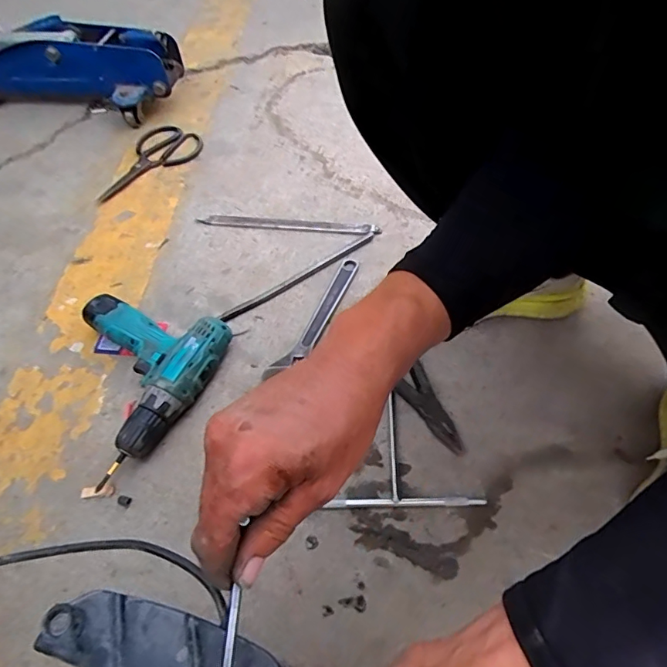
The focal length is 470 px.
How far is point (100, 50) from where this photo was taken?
85.6cm

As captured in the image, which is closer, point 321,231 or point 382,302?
point 382,302

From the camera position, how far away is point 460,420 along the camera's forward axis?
0.553m

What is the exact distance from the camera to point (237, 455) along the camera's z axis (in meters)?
0.220

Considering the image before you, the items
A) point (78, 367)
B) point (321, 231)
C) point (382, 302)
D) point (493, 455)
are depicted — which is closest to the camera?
point (382, 302)

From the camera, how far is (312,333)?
0.633 meters

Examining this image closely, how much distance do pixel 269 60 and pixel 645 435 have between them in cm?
103.3

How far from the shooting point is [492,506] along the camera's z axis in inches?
19.77

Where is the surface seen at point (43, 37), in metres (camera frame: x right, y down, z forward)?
(-0.508, -0.521, 0.856)

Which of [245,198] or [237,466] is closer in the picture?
[237,466]

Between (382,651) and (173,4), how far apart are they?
1472 mm

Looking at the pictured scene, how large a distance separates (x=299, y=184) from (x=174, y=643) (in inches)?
27.41

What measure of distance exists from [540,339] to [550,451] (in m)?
0.159

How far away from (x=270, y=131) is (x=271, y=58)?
0.933ft

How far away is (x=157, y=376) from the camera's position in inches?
22.13

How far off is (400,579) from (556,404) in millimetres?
283

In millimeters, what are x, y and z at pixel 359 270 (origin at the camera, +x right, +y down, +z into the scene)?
(40, -94, 699)

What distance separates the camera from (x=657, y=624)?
0.172m

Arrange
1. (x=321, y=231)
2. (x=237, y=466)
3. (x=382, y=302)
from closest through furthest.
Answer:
(x=237, y=466), (x=382, y=302), (x=321, y=231)

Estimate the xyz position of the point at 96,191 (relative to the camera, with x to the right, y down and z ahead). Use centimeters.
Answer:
(-39.7, -23.8, 81.3)

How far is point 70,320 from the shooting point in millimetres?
660

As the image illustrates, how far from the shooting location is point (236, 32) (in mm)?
1108
